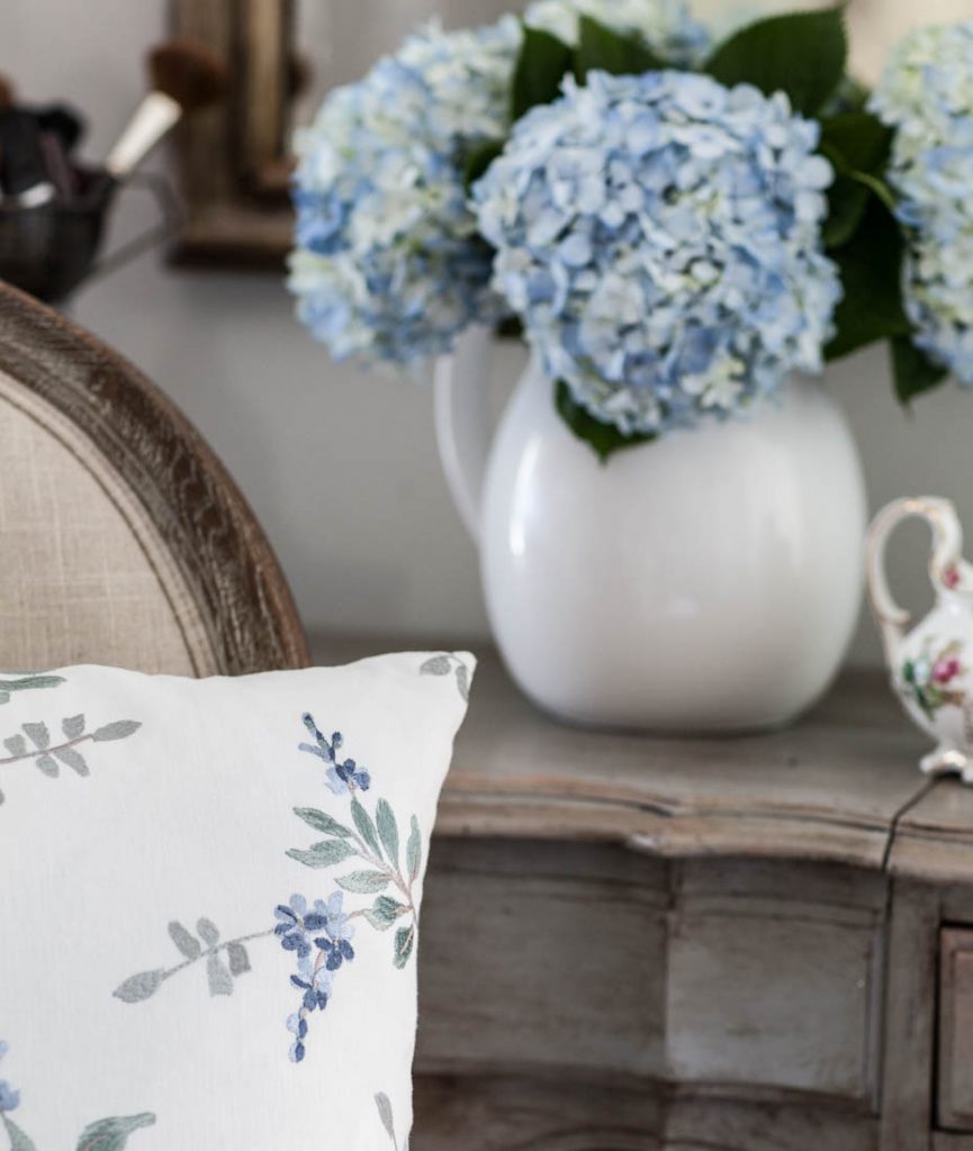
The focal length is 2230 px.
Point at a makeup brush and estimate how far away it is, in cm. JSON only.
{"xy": [168, 99], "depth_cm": 129.4}
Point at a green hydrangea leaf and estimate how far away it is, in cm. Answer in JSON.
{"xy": [870, 284], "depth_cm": 106.4}
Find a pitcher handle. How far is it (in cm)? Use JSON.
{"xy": [465, 422], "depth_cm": 119.0}
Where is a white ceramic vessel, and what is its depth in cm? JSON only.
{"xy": [661, 556], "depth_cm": 106.9}
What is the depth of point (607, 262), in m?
0.98
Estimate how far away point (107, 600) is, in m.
0.94
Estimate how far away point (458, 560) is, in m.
1.38
